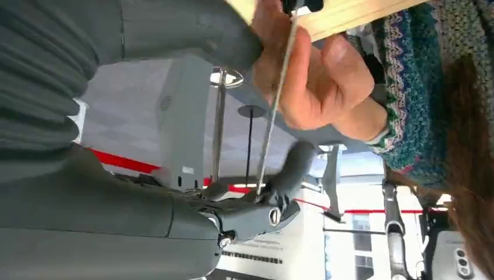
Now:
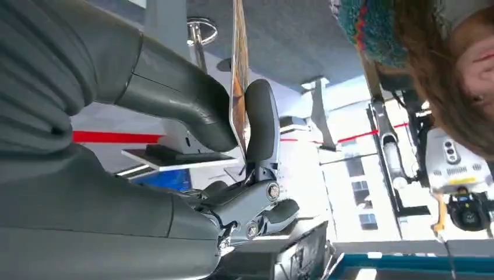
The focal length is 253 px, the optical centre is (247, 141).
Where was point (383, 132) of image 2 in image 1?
[389, 219]
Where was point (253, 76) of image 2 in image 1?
[271, 126]
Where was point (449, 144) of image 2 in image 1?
[462, 254]
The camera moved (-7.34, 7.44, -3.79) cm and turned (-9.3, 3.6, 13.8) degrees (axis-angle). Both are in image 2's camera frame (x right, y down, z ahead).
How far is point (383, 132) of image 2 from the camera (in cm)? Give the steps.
In image 1: (389, 219)
Lens distortion: small
With the camera's turn undone = (389, 219) rotated by (9.3, -3.6, -13.8) degrees = (374, 143)
Parallax in y = 143 − 132 = 11 px
Pixels from centre = 143 − 141 = 2 px
Depth = (focal length × move down − pixels from centre × move ahead) ÷ parallax = (253 × 7.44 − 2 × (-3.79)) ÷ 11 = (1882.32 − (-7.58)) ÷ 11 = 1889.9 ÷ 11 = 171.8 cm
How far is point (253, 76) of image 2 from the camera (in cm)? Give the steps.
In image 1: (271, 126)
Lens distortion: small
With the camera's turn undone = (271, 126) rotated by (9.3, -3.6, -13.8) degrees = (246, 81)
Parallax in x = 246 − 253 = -7 px, too small to triangulate
Depth by eye ≈ 310.4 cm
